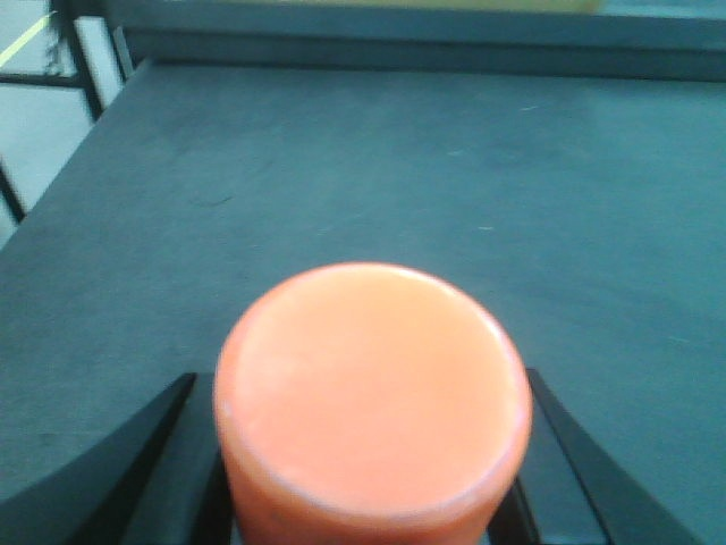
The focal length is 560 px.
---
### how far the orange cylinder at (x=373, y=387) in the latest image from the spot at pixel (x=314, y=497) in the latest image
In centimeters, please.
Close to 2 cm.

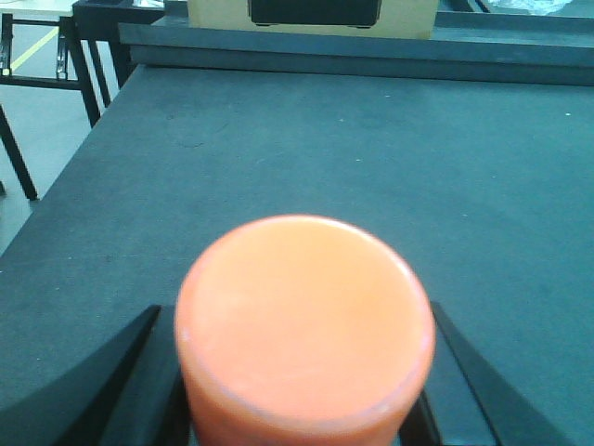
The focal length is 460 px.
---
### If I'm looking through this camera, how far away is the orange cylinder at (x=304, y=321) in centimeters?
It's about 8 cm away.

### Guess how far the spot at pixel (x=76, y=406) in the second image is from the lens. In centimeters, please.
7 cm from the camera.

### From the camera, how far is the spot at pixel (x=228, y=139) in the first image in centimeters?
Roughly 61 cm.

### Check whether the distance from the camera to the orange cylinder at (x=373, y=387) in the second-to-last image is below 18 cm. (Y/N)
Y

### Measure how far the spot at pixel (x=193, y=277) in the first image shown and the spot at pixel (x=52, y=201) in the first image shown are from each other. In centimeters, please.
Roughly 18 cm in a straight line.

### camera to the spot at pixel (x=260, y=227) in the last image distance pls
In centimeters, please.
The spot at pixel (x=260, y=227) in the last image sits about 10 cm away.

